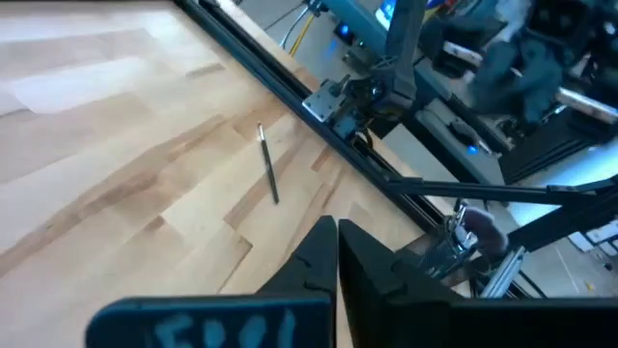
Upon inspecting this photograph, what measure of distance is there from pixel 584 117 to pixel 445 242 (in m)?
0.204

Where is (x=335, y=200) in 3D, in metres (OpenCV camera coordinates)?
(0.035, 0.035, 0.467)

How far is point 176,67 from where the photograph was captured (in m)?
0.426

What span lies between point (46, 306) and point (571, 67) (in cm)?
44.7

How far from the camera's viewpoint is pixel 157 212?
0.287 m

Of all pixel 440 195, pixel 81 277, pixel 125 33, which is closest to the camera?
pixel 81 277

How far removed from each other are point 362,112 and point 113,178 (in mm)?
370

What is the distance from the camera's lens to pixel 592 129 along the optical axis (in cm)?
28.6

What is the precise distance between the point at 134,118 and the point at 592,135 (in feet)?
1.488

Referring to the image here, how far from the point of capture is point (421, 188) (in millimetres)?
543

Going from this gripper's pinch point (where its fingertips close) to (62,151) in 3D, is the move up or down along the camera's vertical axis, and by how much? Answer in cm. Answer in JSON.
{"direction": "up", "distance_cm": 4.1}

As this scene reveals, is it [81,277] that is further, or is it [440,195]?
[440,195]

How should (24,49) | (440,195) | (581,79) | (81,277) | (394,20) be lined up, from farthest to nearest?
(440,195) > (394,20) > (24,49) > (581,79) > (81,277)

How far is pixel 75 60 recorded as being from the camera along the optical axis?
33.0 cm

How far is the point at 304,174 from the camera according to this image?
1.508 ft

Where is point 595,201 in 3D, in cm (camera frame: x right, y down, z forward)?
(41.4, 3.6, 45.1)

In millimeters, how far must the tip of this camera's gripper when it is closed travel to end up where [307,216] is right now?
302

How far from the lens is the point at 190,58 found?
1.504 feet

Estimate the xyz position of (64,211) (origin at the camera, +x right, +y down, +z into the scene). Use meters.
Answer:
(-0.192, 0.027, 0.240)

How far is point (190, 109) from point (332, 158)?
0.793 feet

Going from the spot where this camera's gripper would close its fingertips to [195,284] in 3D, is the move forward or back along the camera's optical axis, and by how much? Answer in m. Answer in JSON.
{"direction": "forward", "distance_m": 0.159}

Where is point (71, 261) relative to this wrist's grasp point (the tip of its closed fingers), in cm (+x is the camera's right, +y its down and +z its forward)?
(-18.4, 4.2, 11.4)

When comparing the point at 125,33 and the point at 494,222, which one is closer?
the point at 125,33

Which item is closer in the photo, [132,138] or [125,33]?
[132,138]

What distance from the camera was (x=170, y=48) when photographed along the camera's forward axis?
0.442 m

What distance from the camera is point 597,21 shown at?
0.851 feet

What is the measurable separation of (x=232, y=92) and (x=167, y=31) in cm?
13.0
